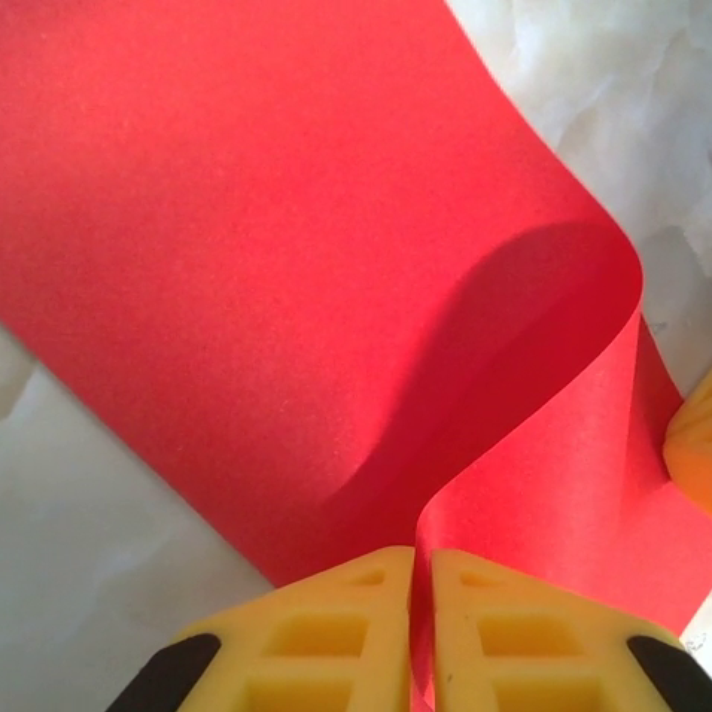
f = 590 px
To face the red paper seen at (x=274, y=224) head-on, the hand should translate 3 centimetres left and 5 centimetres up.
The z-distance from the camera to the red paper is 10 centimetres.
